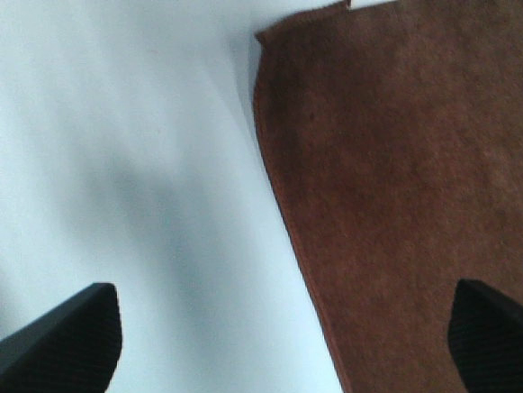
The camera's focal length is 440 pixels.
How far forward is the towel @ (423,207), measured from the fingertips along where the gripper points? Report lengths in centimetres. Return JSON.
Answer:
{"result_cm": 9.8}
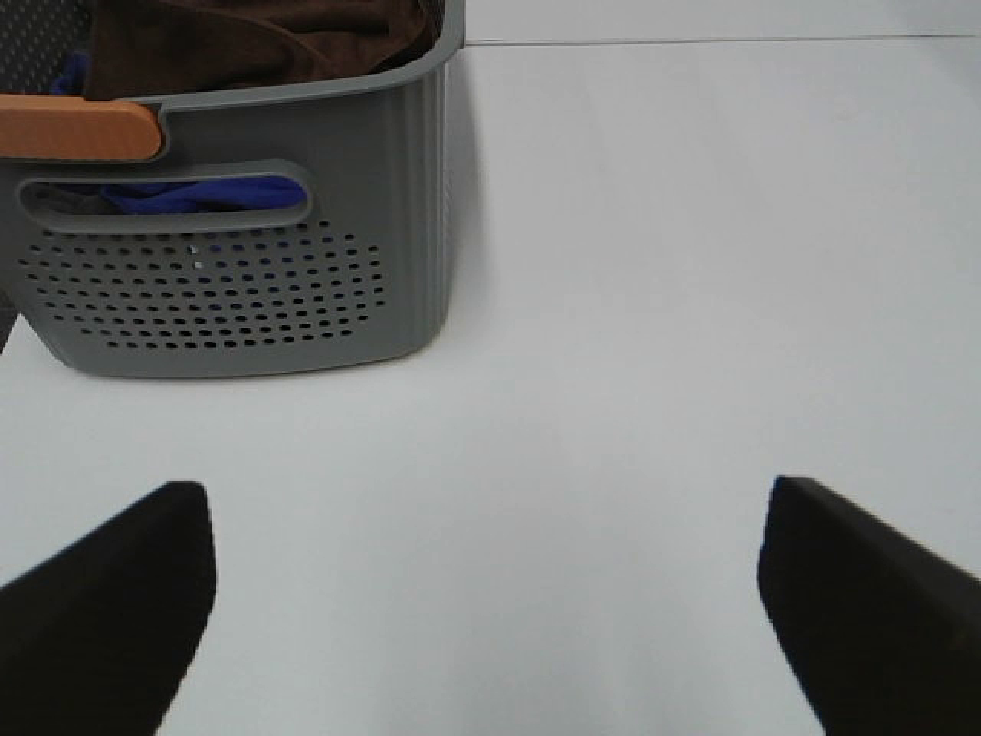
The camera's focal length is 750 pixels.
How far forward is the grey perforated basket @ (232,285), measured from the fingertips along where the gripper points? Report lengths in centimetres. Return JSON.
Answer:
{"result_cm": 26.2}
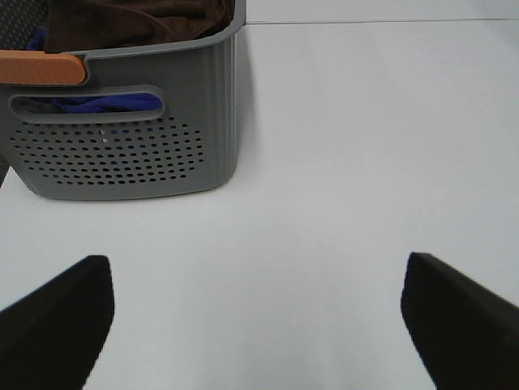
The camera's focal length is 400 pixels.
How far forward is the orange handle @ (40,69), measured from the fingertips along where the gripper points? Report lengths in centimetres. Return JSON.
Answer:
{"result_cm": 20.1}
